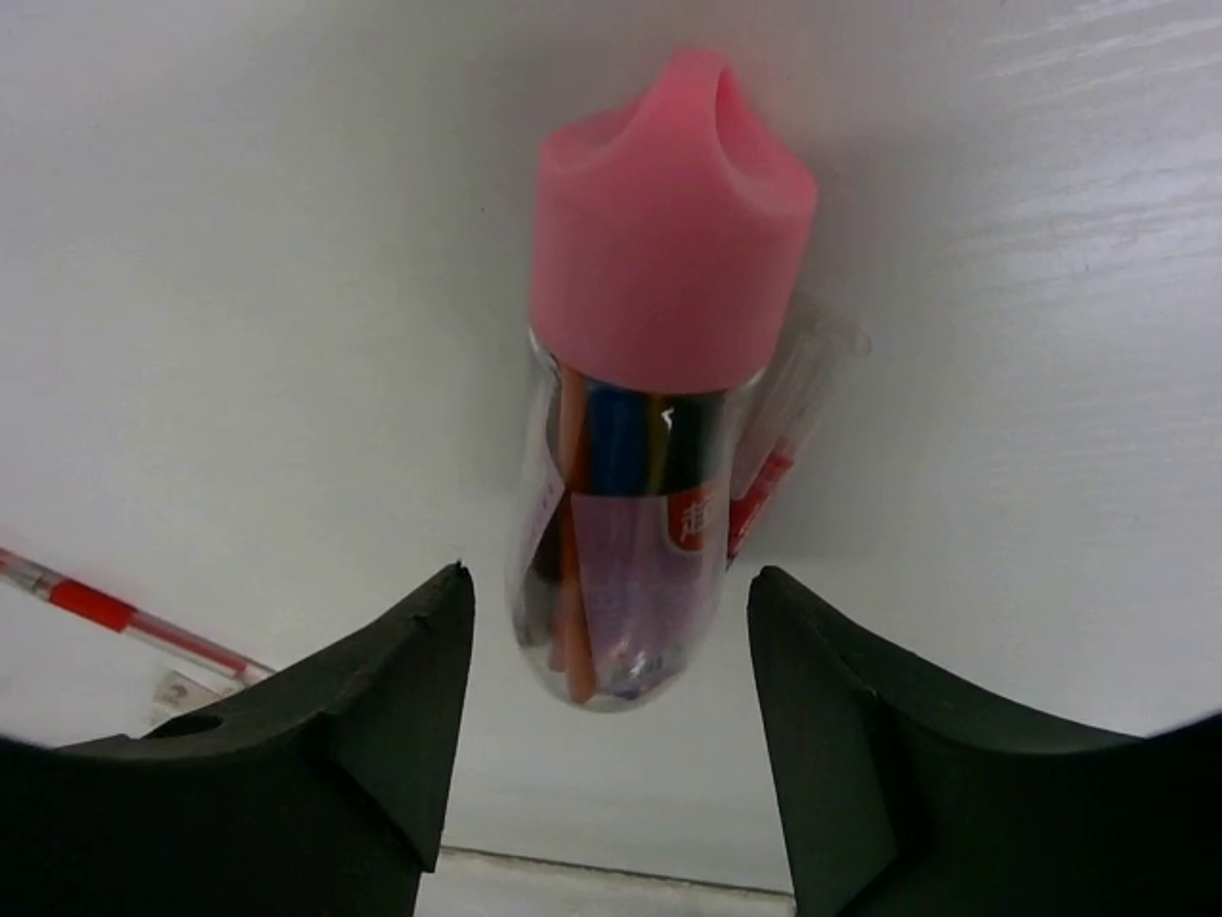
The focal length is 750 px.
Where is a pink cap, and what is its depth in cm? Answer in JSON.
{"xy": [673, 209], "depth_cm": 9.8}
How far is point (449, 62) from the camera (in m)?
0.13
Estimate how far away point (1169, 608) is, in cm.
17.0
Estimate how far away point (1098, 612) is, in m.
0.18
